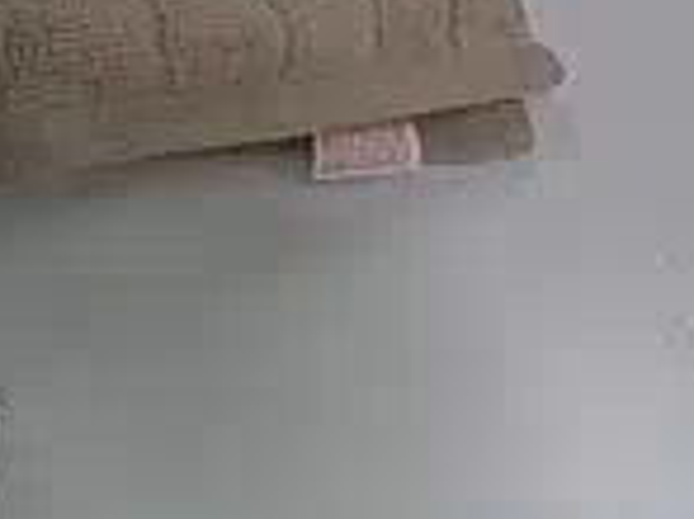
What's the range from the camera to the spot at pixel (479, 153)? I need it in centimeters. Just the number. 27.3
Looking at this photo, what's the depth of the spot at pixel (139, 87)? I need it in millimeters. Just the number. 225
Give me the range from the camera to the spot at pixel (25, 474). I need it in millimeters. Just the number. 206
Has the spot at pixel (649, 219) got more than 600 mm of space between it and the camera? no
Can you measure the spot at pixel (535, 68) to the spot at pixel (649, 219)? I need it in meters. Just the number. 0.054
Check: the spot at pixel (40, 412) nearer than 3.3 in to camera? no
